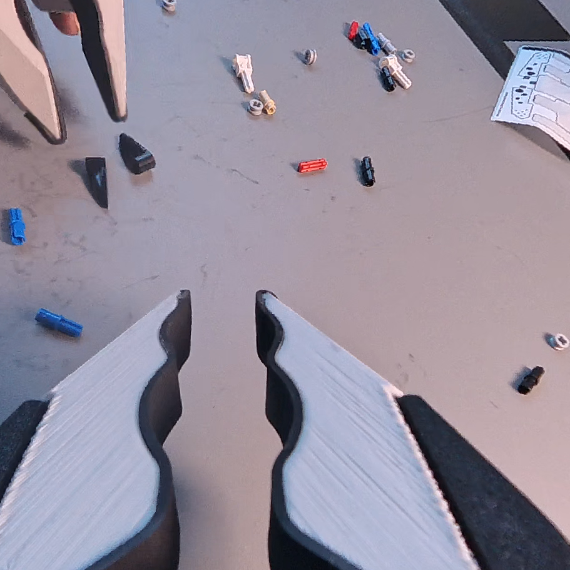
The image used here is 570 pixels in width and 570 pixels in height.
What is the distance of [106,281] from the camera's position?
186 mm

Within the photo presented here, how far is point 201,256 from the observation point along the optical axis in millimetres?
209

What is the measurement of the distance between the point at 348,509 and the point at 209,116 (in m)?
0.223

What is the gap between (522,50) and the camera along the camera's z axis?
16.06 inches

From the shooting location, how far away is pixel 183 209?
0.219 metres

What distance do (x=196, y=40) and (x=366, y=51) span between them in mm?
111

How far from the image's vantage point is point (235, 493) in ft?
0.521

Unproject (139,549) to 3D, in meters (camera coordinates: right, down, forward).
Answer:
(-0.020, 0.036, 0.062)

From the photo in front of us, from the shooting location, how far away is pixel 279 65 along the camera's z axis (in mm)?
301

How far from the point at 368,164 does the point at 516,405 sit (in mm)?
134

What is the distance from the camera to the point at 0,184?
0.193 m

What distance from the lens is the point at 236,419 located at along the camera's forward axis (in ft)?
0.571

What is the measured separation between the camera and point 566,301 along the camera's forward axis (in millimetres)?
274

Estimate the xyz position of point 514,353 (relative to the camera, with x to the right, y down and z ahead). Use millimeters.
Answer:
(102, 34, 241)

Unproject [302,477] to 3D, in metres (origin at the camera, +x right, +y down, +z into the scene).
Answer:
(0.002, 0.031, 0.077)
